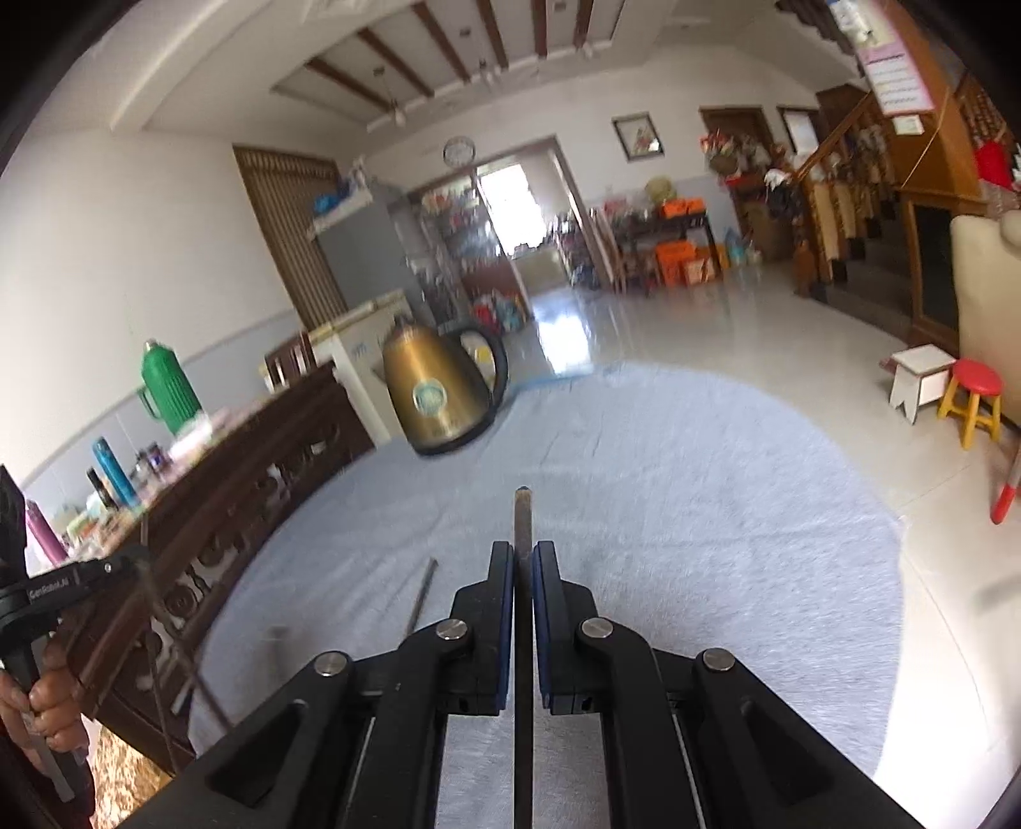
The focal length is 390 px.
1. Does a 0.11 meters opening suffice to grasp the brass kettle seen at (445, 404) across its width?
No.
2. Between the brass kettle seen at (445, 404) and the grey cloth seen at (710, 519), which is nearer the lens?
grey cloth
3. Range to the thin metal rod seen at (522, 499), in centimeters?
14.3
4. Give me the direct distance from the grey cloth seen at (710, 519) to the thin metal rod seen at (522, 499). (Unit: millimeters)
248
